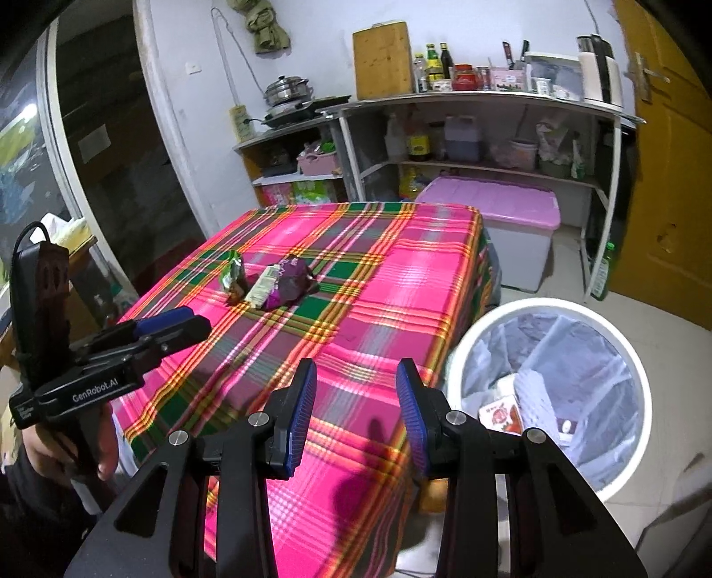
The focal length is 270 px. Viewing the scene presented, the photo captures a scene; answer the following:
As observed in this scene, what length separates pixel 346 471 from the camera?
0.169 meters

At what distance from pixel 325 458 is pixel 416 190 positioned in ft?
4.250

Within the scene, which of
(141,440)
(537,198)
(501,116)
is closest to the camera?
(141,440)

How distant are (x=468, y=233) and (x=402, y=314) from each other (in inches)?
7.27

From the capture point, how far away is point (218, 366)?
0.277 metres

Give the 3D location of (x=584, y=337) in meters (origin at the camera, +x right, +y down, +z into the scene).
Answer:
(0.284, 0.048, 0.248)

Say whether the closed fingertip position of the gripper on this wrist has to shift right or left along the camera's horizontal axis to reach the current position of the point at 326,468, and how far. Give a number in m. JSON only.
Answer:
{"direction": "left", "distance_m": 0.022}

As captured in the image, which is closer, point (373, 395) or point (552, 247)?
point (373, 395)

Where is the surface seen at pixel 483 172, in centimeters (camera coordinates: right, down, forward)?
(58.2, -56.8, 104.0)

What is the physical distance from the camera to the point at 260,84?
122.7 centimetres

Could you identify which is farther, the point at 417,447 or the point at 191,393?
the point at 191,393

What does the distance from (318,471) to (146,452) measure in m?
0.199

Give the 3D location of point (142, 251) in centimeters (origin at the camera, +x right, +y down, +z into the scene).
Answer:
(-243.9, -54.0, 241.6)

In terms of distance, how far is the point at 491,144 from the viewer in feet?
3.102

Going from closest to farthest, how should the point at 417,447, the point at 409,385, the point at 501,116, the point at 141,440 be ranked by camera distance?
the point at 417,447 < the point at 409,385 < the point at 141,440 < the point at 501,116

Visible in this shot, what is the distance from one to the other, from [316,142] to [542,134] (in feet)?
3.170

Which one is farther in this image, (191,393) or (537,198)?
(537,198)

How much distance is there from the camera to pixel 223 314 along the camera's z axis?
35.1 centimetres

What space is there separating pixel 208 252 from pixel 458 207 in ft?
1.714

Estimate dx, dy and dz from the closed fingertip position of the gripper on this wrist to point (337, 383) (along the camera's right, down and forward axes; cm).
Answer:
(-1.6, 3.8, 10.2)

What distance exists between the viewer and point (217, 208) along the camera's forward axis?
52.88 inches

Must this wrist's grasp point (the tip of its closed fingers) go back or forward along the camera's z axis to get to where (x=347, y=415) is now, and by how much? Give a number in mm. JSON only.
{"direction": "forward", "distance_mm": 76}

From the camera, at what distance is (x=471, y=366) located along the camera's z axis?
0.857 feet

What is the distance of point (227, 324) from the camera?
1.090 feet

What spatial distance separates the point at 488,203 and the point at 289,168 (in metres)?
1.019

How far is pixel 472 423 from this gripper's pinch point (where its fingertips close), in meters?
0.066

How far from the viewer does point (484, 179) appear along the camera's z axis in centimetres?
101.7
